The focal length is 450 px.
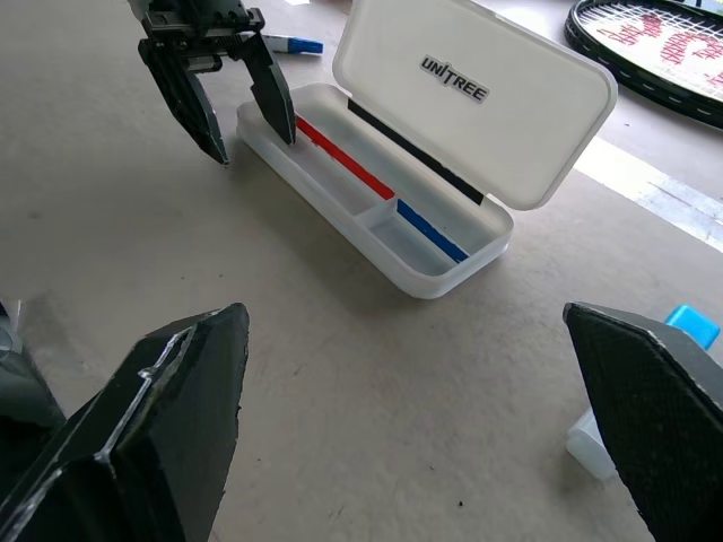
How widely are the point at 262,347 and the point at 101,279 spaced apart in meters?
0.095

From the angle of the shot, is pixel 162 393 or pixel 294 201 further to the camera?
pixel 294 201

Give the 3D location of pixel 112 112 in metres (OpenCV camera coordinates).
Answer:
(-0.173, -0.113, 0.315)

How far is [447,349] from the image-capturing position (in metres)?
0.226

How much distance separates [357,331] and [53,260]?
0.166 m

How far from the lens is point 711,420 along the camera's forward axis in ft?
0.200

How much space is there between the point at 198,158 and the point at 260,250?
9.0 cm

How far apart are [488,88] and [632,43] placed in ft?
1.117

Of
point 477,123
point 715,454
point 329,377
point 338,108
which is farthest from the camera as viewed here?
point 338,108

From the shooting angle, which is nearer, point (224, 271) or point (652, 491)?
point (652, 491)

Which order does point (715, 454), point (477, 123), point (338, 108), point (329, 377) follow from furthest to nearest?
point (338, 108), point (477, 123), point (329, 377), point (715, 454)

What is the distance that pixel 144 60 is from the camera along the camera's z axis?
266mm

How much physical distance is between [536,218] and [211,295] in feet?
0.703

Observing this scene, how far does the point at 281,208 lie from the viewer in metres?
0.277

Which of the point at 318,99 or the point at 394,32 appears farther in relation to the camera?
the point at 318,99

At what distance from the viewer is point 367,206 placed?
0.285 m

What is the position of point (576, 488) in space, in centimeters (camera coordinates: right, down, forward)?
(9.5, 9.4, 18.8)

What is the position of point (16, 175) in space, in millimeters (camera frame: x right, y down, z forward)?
(-207, -58, 269)

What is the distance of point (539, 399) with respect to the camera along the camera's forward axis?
21.3 cm

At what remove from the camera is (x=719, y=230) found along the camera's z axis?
0.315 metres

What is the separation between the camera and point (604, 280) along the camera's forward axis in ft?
0.876

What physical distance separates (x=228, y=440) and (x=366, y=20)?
306 mm

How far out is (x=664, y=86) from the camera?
0.443 m
